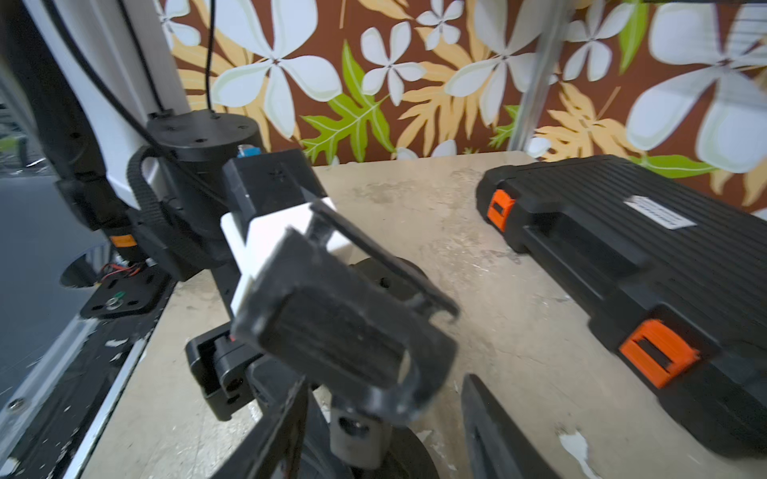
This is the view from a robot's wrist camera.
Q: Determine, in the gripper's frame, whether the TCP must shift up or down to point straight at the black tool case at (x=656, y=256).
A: Down
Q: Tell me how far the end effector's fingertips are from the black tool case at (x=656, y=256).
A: About 33.3 cm
